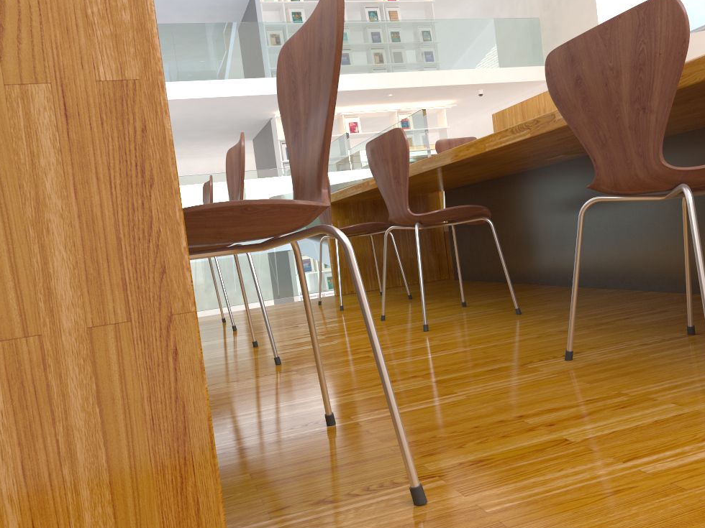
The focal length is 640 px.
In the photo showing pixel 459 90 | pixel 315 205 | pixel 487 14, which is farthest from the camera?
pixel 487 14

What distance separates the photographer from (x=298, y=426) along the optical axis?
3.97 feet

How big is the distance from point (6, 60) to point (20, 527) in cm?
26

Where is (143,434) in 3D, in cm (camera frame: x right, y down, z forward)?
(-13, 10, 38)

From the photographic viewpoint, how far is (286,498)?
0.87 m

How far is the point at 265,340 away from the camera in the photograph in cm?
240

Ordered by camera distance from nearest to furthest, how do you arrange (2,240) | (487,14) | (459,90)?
(2,240) < (459,90) < (487,14)

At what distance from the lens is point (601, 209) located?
2605 millimetres

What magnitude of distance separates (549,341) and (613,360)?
305 millimetres

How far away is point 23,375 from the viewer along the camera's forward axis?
0.36 metres

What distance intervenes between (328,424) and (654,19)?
928 millimetres

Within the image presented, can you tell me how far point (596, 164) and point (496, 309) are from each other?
1.15 metres

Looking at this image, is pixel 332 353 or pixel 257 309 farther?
pixel 257 309

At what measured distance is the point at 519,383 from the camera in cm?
132

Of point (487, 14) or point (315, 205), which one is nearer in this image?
point (315, 205)

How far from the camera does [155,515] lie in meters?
0.39

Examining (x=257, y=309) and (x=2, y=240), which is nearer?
(x=2, y=240)

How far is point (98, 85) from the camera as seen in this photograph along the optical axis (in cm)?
38

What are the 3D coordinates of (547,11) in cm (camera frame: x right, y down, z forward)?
(292, -380, 959)

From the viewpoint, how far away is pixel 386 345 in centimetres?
195

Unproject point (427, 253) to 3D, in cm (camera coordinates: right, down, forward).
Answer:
(48, -7, 403)

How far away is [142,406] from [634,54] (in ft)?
3.66

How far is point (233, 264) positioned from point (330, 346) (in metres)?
1.74
